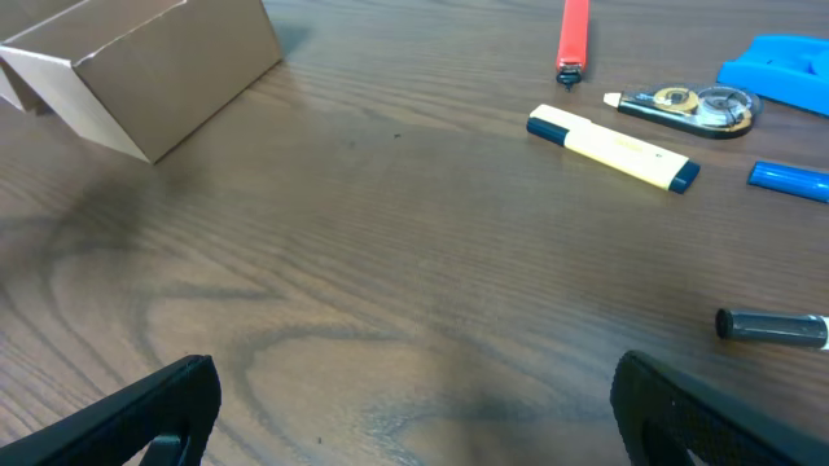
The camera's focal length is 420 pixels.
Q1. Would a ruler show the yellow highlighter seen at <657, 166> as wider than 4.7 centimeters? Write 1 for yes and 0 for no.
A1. 0

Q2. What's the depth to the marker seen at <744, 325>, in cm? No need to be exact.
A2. 20 centimeters.

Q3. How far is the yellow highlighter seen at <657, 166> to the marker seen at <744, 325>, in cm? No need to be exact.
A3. 11 centimeters.

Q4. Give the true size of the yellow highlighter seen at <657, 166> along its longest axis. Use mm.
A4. 115 millimeters.

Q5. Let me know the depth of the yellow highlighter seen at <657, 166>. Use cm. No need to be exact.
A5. 26 centimeters.

